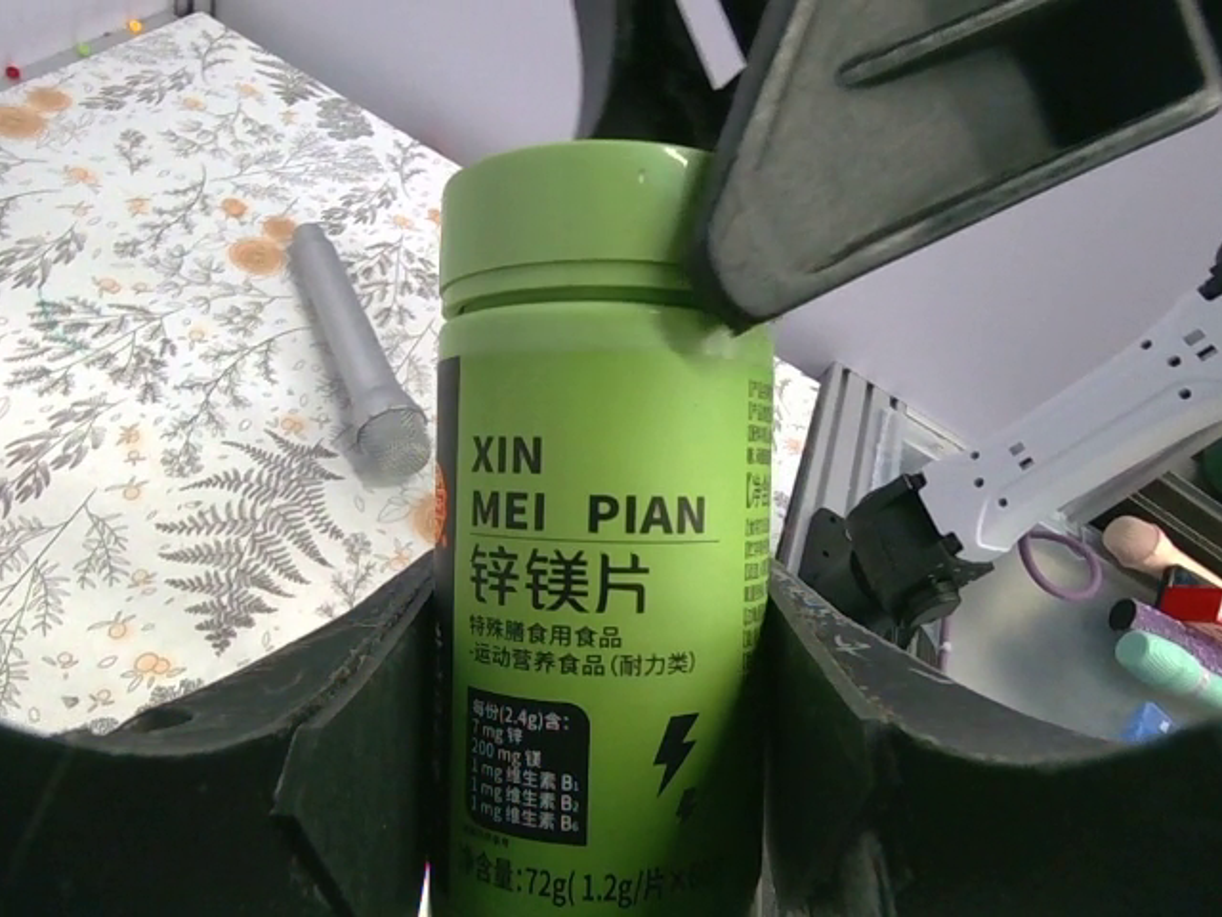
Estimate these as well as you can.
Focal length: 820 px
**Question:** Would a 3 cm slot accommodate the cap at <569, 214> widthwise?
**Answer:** Yes.

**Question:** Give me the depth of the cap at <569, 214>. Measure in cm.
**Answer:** 9.6 cm.

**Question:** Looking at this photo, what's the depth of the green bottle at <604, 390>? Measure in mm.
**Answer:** 98 mm.

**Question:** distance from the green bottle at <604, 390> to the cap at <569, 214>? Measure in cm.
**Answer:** 2.1 cm.

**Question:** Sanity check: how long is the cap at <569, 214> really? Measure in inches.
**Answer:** 1.3 in.

